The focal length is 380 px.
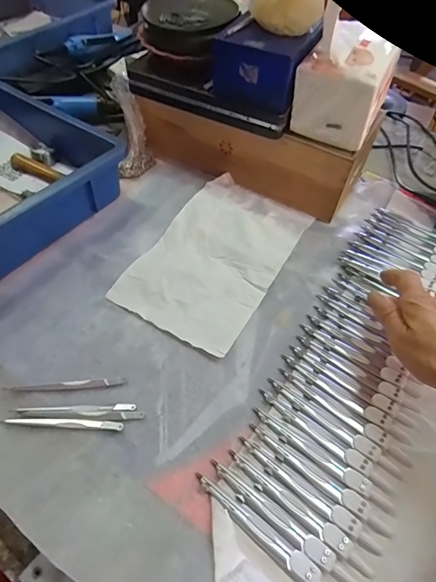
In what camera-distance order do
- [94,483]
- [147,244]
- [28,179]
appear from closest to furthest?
[94,483]
[147,244]
[28,179]

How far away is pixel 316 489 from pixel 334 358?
0.416 feet

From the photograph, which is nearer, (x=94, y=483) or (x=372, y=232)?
(x=94, y=483)

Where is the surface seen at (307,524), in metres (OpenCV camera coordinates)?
(0.070, 0.181, 0.292)

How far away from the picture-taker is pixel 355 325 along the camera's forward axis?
41.1 centimetres

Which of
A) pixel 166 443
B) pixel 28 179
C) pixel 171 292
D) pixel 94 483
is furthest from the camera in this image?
pixel 28 179

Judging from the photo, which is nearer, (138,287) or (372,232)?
(138,287)

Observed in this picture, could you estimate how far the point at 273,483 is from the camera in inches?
12.24

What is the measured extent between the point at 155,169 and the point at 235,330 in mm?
299

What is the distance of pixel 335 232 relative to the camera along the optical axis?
1.640ft

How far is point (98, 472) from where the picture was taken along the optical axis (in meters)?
0.305

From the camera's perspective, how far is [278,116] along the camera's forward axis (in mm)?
434

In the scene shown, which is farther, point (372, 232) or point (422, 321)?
point (372, 232)

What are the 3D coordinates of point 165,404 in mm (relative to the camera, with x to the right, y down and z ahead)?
(-49, 106, 350)

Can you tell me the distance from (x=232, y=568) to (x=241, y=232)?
1.116 feet

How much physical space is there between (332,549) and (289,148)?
1.364ft

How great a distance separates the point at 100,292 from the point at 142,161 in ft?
0.783

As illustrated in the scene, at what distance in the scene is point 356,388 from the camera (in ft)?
1.200

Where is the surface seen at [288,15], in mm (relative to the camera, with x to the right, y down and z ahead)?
(74, -289, 395)

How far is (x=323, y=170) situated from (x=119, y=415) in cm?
36.5

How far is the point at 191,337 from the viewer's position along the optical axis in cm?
38.8

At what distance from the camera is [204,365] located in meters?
0.376

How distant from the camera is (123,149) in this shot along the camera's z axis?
47.0 centimetres
